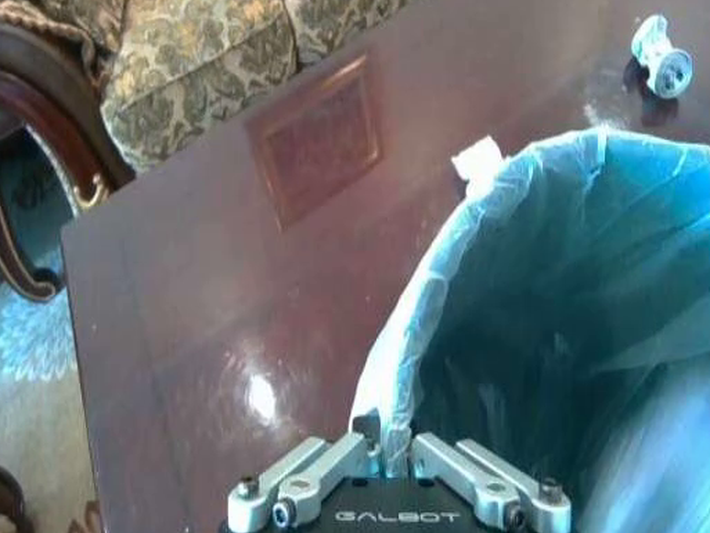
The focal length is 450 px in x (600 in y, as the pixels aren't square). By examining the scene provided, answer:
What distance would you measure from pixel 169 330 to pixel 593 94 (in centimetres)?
72.3

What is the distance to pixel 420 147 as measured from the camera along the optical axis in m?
0.753

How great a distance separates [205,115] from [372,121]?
58.9cm

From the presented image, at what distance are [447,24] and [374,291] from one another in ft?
1.741

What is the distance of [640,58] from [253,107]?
2.274 ft

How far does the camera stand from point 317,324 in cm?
61.0

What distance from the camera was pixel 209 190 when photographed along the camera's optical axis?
2.633 feet

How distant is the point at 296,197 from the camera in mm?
749

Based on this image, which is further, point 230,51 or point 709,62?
point 230,51

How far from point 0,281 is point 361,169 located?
1414 mm

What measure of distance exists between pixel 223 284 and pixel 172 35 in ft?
2.368

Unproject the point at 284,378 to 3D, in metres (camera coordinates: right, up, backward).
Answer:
(-0.091, -0.108, -0.578)

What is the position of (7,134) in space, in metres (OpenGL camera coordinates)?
(-0.822, 0.233, -1.068)

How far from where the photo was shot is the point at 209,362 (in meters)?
0.613

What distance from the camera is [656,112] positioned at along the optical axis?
27.26 inches

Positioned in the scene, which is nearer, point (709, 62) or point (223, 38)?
point (709, 62)

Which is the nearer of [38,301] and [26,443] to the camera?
[26,443]

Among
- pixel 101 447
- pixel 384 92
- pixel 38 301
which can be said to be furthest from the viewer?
pixel 38 301

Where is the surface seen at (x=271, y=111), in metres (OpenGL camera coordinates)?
(-0.163, 0.228, -0.888)

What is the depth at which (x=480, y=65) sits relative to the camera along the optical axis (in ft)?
2.748

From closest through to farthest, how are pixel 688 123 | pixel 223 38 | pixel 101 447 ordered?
pixel 101 447 < pixel 688 123 < pixel 223 38

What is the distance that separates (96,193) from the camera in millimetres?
1212

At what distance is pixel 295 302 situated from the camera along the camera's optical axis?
63.8cm
